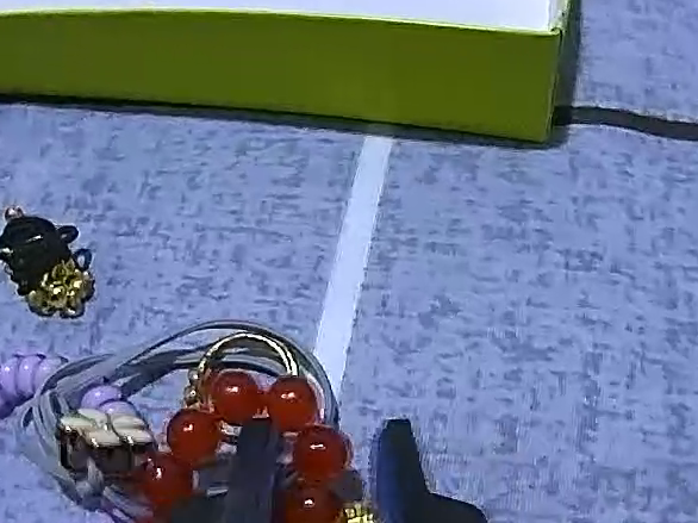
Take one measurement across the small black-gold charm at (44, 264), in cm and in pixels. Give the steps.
Actual span ≈ 2.0 cm
Edge pixels: (30, 308), (57, 225)
Span in pixels = √((57 - 30)² + (308 - 225)²) = 87 px
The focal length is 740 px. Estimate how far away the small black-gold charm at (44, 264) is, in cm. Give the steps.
Depth = focal length · actual span / span in pixels = 740 · 2.0 / 87 = 17.0 cm
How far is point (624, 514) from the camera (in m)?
0.118
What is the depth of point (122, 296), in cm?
16.1
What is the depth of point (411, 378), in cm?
14.1
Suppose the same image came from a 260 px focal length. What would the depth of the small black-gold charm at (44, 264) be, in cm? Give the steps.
Depth = focal length · actual span / span in pixels = 260 · 2.0 / 87 = 6.0 cm
